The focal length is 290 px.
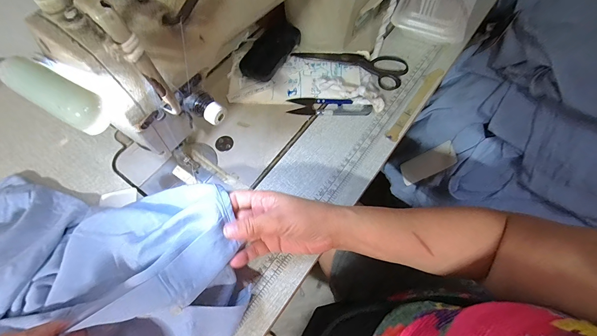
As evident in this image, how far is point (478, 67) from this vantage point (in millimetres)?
535

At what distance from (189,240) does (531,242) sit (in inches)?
13.03

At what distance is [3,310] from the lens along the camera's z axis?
0.900 feet

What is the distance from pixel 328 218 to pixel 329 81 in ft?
0.707

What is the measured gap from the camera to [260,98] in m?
0.424

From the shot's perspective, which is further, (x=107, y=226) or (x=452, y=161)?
(x=452, y=161)

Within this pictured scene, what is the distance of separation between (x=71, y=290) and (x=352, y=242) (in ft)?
0.944

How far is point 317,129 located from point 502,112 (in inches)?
12.42

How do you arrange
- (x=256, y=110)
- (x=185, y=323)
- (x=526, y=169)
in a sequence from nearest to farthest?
1. (x=185, y=323)
2. (x=256, y=110)
3. (x=526, y=169)

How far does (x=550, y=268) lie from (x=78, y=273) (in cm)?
44.3

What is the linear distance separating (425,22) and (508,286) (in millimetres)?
369

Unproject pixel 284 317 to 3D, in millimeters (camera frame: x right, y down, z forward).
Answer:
(-45, 492, 955)

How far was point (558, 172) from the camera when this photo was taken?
1.414 feet

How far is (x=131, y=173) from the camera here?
1.244ft

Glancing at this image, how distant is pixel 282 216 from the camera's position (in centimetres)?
27.8

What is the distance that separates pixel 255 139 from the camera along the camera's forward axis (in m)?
0.400

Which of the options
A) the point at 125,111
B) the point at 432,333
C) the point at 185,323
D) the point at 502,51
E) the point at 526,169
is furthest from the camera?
the point at 502,51

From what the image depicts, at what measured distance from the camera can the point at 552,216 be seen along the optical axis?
46.6cm

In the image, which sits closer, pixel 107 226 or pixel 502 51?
pixel 107 226

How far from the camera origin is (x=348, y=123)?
1.333 feet

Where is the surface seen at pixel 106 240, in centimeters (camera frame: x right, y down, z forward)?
(-20.4, 7.7, 30.7)

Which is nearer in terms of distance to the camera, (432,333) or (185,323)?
(185,323)

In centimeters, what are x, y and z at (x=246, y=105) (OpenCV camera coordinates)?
(-7.5, -9.0, 41.9)
